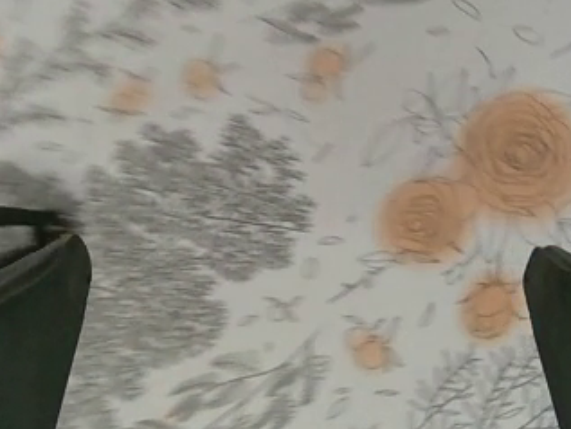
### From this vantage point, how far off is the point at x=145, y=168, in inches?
10.5 in

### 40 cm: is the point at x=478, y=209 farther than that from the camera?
no

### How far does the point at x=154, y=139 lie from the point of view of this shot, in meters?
0.268 m

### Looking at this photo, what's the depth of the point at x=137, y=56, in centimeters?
27.0 cm

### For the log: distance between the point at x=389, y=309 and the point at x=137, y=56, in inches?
5.3 in

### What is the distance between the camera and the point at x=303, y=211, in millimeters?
260 mm

